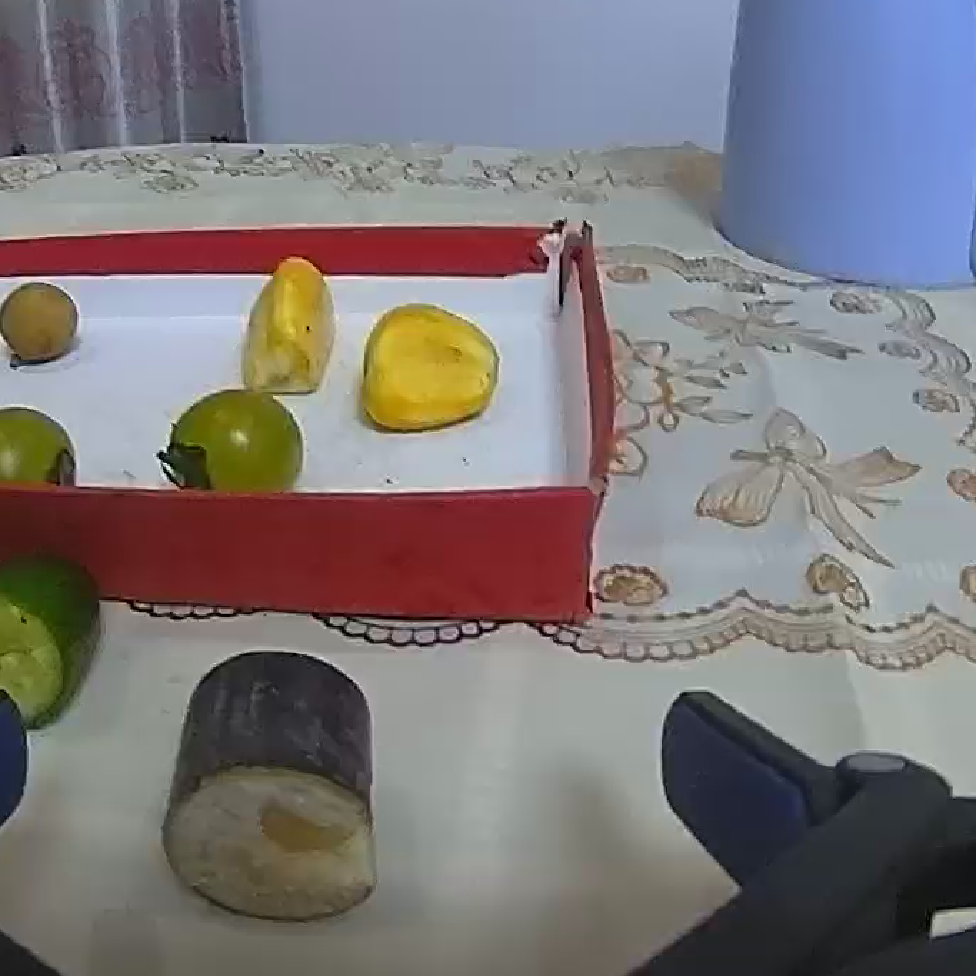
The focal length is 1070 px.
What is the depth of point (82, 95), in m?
1.305
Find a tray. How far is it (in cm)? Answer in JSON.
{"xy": [475, 520], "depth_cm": 22.0}
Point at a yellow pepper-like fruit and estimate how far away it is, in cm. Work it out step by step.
Location: (427, 372)
Endpoints: (365, 367), (498, 367)
Size in the image = 498 − 365 = 133 px
Real size ≈ 4.0 cm
Distance = focal length × real size / size in the image = 1070 × 4.0 / 133 = 32.2 cm
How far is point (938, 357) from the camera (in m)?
0.353
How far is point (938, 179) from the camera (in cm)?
40.7
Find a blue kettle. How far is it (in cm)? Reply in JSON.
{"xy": [879, 127], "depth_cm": 40.8}
